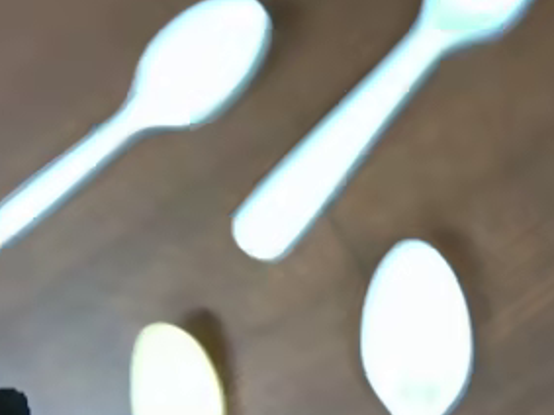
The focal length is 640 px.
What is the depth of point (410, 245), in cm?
23.0
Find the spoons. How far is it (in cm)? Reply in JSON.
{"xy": [417, 329], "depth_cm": 22.6}
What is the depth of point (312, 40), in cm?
25.5
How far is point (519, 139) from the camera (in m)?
0.235
